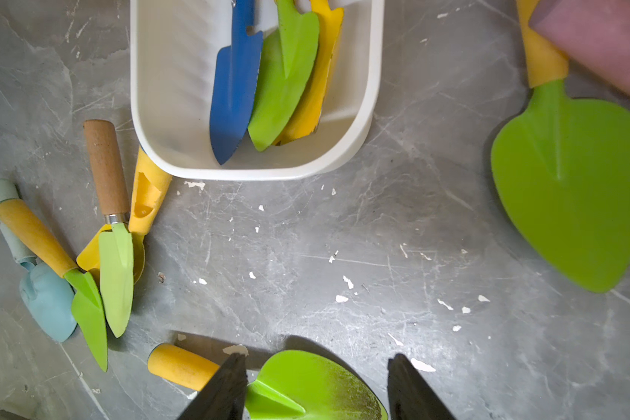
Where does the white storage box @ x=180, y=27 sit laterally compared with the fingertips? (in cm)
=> left: 10.1 centimeters
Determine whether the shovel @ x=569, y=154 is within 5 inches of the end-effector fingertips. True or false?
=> false
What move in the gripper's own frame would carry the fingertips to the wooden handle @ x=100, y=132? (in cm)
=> left: 18.9 centimeters, then up: 5.4 centimeters, then forward: 17.2 centimeters
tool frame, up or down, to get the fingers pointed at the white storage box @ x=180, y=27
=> up
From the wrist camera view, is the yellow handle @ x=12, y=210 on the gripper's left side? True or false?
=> true
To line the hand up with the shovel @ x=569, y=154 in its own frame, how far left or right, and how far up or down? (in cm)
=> right: 15.3 centimeters, then up: 5.4 centimeters
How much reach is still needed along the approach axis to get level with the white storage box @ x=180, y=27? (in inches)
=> 6.8 inches
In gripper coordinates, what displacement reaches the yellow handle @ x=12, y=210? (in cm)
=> left: 33.0 centimeters, then down: 2.7 centimeters, then forward: 19.1 centimeters
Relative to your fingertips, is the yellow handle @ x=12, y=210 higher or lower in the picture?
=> higher
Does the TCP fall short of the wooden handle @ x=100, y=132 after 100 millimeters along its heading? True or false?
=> true
